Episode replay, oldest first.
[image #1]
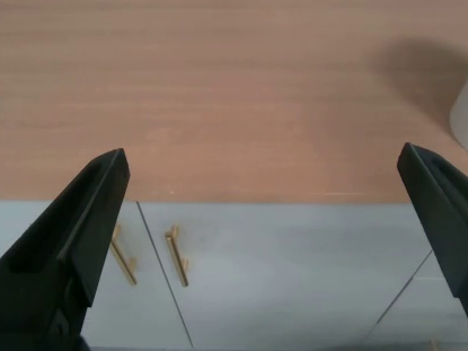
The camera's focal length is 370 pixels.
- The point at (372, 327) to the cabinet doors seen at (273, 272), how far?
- ~0.430 meters
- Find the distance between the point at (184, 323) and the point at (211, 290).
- ~0.244 meters
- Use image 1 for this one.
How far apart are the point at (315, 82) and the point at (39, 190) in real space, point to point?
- ~0.414 meters
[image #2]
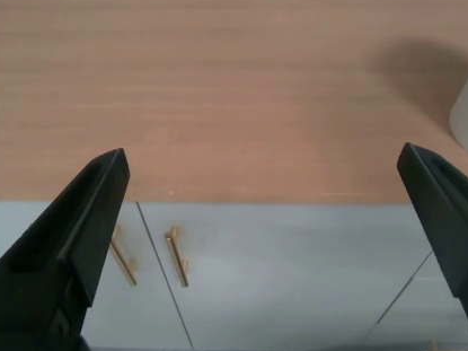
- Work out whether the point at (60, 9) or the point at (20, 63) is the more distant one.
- the point at (60, 9)
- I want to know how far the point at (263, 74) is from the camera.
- ~0.573 meters
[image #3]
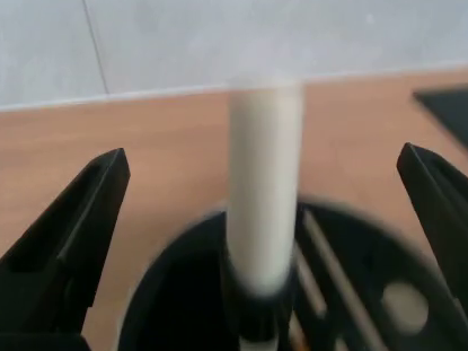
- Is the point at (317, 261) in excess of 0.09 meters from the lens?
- yep
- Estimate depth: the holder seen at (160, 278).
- ~0.169 meters
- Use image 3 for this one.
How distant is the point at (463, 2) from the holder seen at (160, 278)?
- ~0.699 meters
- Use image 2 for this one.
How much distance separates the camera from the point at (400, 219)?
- ~0.456 meters
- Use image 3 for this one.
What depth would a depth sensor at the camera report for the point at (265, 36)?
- ~0.613 meters
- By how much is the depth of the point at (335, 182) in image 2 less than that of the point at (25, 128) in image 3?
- 0.109 meters
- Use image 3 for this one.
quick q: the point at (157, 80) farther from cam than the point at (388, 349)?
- yep
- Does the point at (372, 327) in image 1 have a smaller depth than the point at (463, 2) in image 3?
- nope
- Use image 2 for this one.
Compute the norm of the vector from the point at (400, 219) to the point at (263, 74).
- ~0.294 meters
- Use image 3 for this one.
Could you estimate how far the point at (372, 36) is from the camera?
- ~0.632 meters
